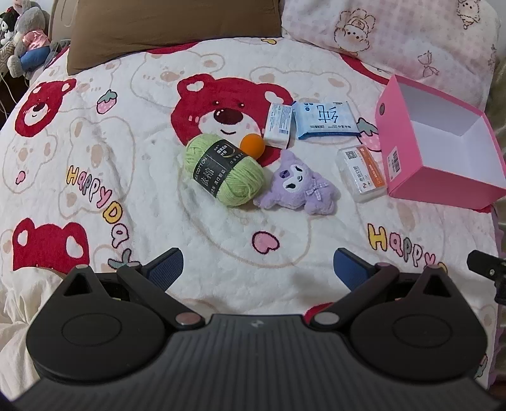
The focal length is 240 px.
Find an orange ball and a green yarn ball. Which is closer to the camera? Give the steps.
Orange ball: at (252, 145), depth: about 36.5 cm
Green yarn ball: at (222, 168), depth: about 29.6 cm
Comparison: 29.6 < 36.5
Answer: green yarn ball
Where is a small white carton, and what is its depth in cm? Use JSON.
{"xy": [277, 124], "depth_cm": 39.4}
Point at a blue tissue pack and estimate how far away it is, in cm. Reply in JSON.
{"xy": [326, 120], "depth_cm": 40.4}
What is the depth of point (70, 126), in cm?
39.5
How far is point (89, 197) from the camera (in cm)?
33.5
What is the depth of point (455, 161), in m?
0.392
